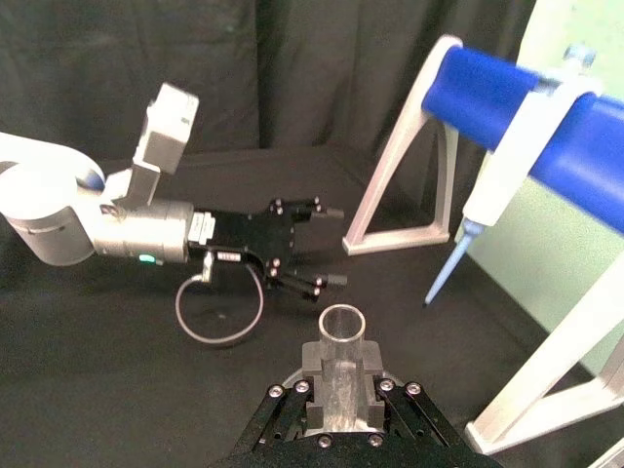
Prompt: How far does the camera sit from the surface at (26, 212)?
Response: 296 mm

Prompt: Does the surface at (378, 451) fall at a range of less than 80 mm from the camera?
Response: nope

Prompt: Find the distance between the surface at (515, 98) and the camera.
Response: 326 mm

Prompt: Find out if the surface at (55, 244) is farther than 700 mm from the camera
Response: nope

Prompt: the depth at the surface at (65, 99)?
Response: 626 mm

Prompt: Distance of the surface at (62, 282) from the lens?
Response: 443 mm

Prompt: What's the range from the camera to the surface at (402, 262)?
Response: 531 mm

